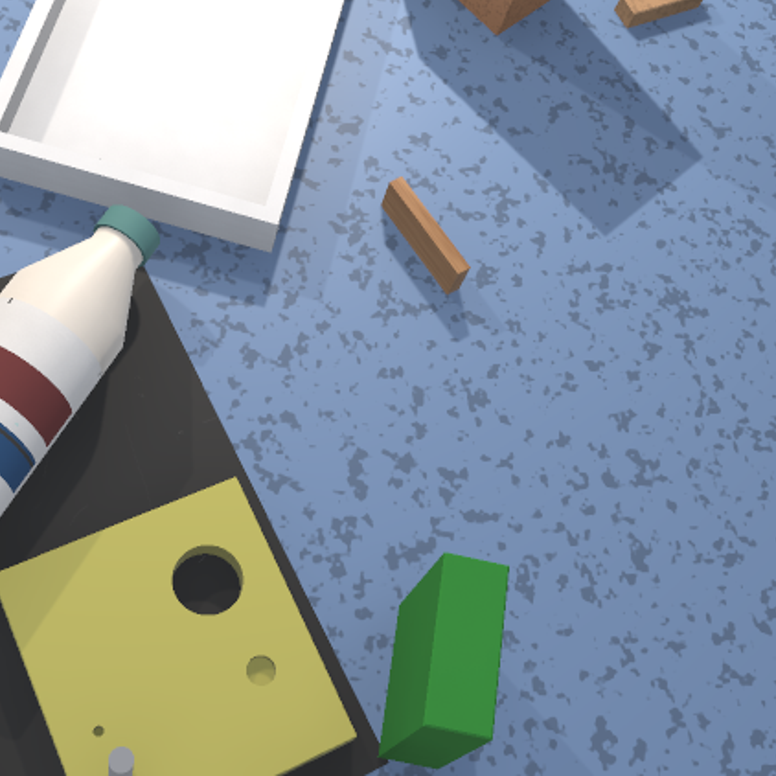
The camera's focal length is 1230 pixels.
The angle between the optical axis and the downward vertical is 27 deg.
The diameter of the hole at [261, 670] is 13 millimeters.
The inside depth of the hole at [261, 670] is 4 millimeters.
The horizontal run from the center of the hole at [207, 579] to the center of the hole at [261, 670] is 46 millimeters.
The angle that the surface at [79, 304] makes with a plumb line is 69 deg.
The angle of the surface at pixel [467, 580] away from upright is 90 deg.
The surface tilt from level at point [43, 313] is 1 deg.
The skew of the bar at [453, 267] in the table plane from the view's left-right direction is 55 deg.
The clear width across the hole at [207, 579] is 32 millimeters.
